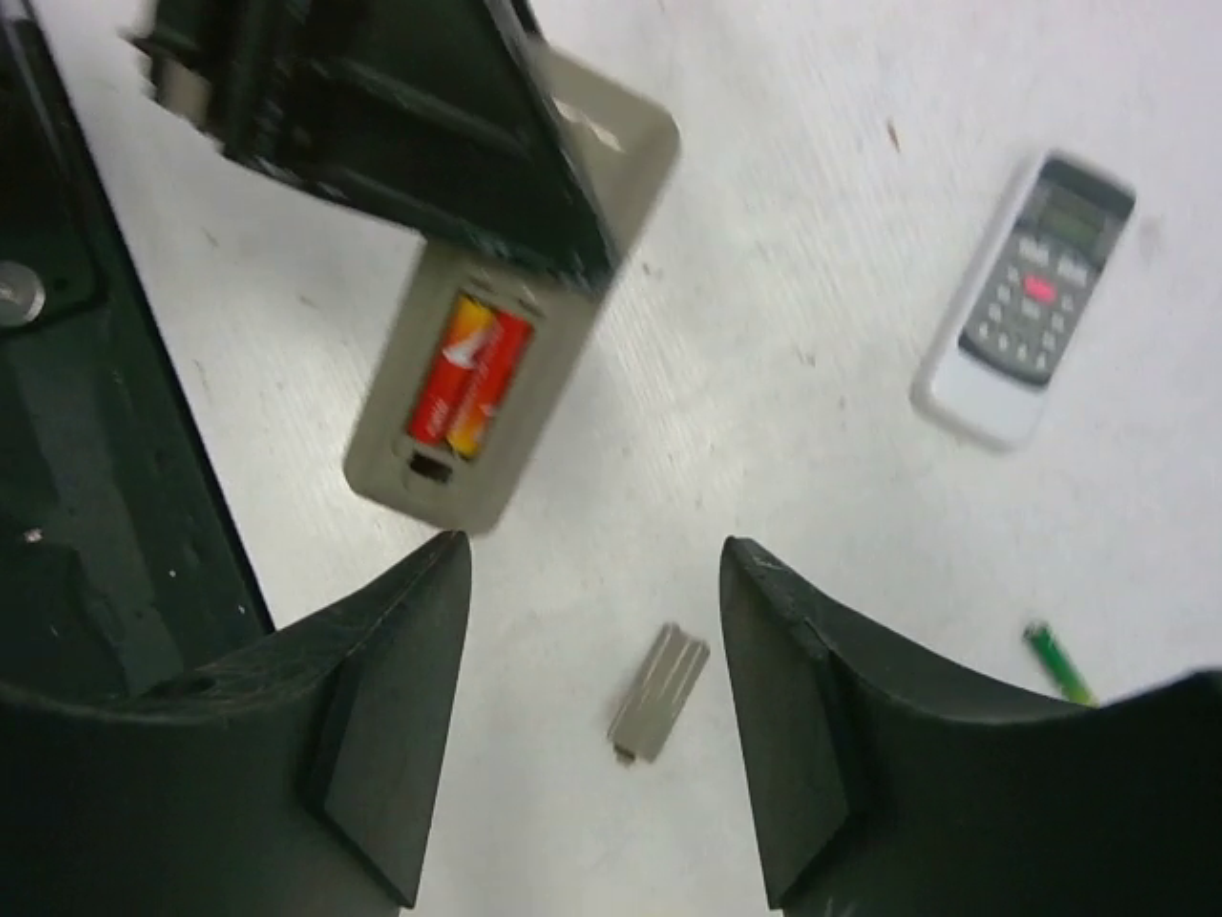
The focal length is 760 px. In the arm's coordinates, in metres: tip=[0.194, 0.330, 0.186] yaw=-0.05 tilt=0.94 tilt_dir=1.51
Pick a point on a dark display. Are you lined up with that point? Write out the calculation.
Dark display: pixel (1074, 218)
Going straight down, the gripper lands at: (590, 526)
Offset right in the picture ≈ 0.213 m
Offset up in the picture ≈ 0.137 m
Picture right, in the arm's axes = (cos(yaw), sin(yaw)) = (cos(-0.05), sin(-0.05)) = (0.999, -0.050)
Picture up, in the arm's axes = (-sin(yaw), cos(yaw)) = (0.050, 0.999)
Move = offset right * picture right + offset up * picture up = 0.213 * (0.999, -0.050) + 0.137 * (0.050, 0.999) = (0.220, 0.126) m
Goal = tip + move = (0.194, 0.330) + (0.220, 0.126) = (0.414, 0.456) m
Length of the move = sqrt(0.220^2 + 0.126^2) = 0.254 m
Lined up (within 0.02 m)? 0.254 >= 0.02, so no
